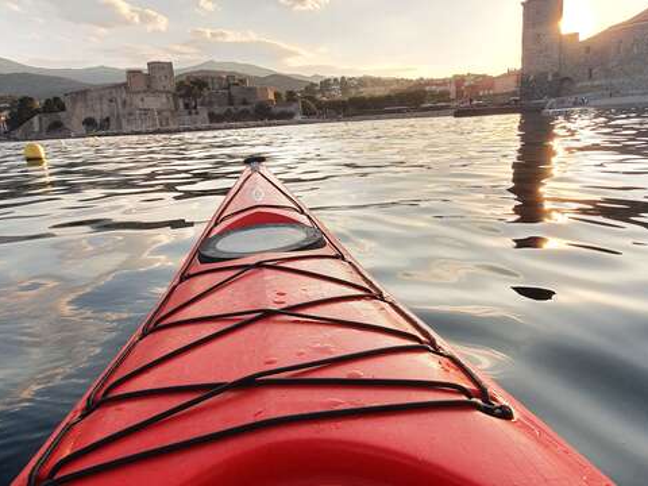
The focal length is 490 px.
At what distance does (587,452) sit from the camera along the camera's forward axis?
2.06m

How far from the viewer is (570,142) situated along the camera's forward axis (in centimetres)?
1476

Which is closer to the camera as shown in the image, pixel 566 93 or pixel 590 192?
pixel 590 192

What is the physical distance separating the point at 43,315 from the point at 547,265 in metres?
4.34

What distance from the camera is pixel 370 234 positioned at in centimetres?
591

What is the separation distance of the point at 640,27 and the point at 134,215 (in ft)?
186

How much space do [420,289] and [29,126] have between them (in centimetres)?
8619

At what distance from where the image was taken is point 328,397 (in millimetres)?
1386

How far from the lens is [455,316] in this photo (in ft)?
11.5

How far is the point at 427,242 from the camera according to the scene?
17.7ft

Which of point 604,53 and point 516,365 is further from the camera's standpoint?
point 604,53

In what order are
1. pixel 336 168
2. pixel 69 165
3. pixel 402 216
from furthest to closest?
pixel 69 165 → pixel 336 168 → pixel 402 216

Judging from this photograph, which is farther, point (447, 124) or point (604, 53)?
point (604, 53)

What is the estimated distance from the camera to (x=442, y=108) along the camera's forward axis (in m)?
69.1

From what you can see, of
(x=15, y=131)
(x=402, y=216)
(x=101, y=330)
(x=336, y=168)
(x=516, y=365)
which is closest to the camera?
(x=516, y=365)

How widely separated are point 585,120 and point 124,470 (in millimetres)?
29100

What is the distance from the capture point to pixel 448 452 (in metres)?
1.16

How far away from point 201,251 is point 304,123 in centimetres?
7026

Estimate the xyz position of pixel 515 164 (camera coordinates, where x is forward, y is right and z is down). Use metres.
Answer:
(10.89, 4.34, -1.79)

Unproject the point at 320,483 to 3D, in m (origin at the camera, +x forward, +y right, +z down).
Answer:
(1.15, -0.01, 0.57)

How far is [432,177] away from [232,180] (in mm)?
4577

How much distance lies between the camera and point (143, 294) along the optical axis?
4350mm

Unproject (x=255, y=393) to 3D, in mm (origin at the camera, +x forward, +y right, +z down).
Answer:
(1420, -196, 437)
